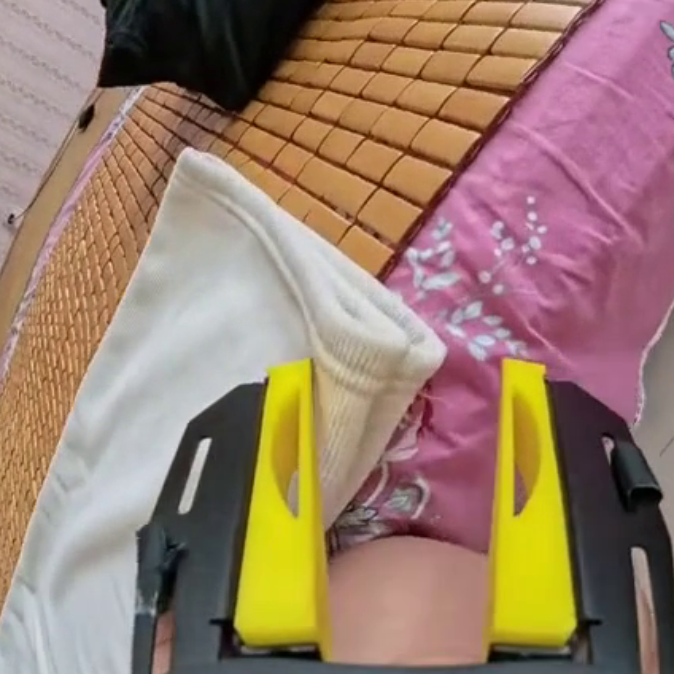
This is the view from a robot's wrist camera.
pixel <110, 51> camera range - 37.2 cm.
which farther pixel <350, 105> or pixel <496, 294> - Pixel <350, 105>.
pixel <485, 220> camera distance - 20.5 cm.
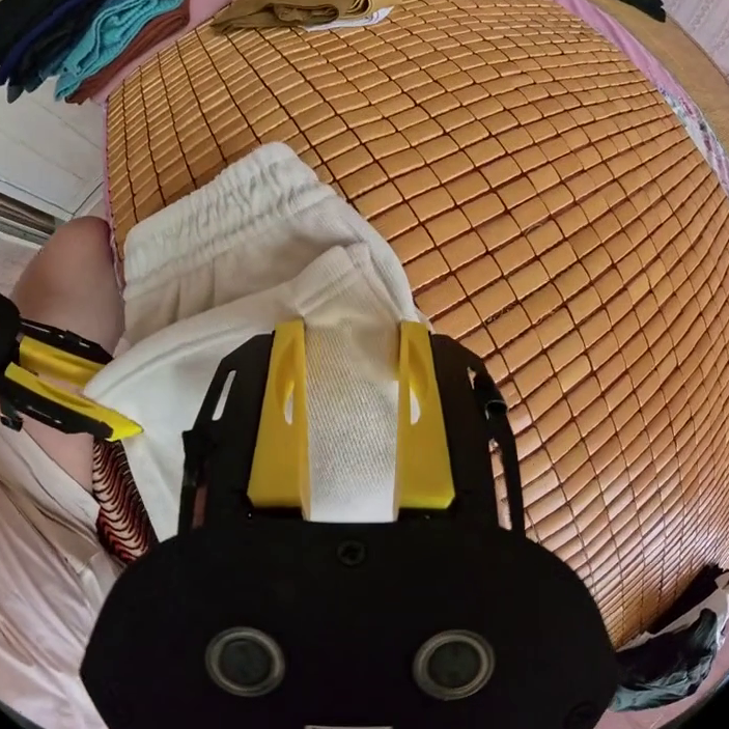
pixel <369, 216> camera range - 22.9 cm.
pixel <492, 199> camera distance - 22.5 cm.
